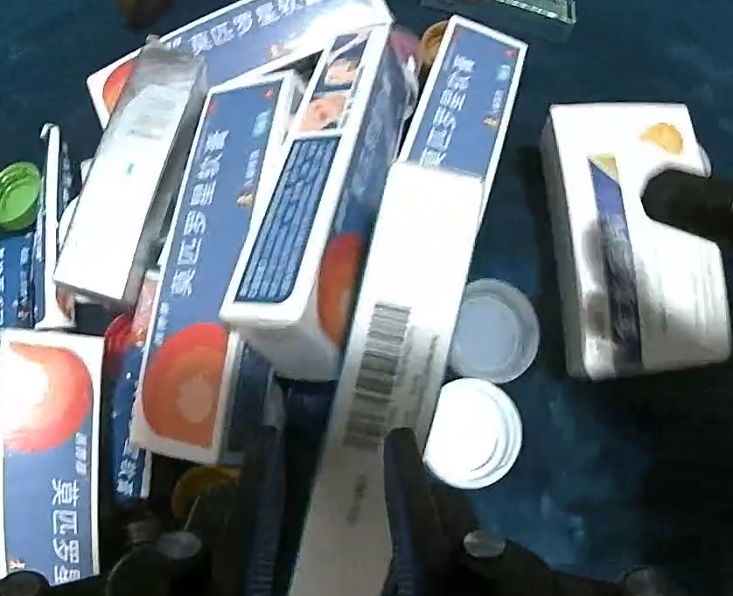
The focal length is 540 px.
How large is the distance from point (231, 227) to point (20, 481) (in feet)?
0.346

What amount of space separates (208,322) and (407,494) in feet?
0.273

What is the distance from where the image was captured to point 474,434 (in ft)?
0.621

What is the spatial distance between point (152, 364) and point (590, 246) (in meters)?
0.156

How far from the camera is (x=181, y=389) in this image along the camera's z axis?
0.148 meters

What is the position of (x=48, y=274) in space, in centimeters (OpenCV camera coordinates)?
(-12.4, -1.0, 18.5)

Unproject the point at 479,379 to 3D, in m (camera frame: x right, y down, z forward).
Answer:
(0.043, 0.031, 0.201)

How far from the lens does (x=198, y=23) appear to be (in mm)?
200

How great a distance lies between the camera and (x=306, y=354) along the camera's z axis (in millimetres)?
142

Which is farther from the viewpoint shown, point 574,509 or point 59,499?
point 574,509

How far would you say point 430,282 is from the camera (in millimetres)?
134

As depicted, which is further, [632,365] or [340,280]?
[632,365]

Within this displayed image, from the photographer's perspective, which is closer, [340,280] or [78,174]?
[340,280]

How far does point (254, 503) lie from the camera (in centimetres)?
8.7

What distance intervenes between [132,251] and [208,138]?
0.046 meters

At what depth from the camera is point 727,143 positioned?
0.266 meters

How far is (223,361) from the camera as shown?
0.482ft

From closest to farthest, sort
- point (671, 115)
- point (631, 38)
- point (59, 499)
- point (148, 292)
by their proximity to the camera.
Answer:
1. point (59, 499)
2. point (148, 292)
3. point (671, 115)
4. point (631, 38)

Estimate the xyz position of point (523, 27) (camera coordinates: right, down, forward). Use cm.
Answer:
(8.7, -14.8, 26.1)

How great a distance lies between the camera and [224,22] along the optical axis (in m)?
0.199

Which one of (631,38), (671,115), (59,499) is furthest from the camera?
(631,38)

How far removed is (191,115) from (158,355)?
0.084 m

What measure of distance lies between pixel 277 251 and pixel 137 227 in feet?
0.194
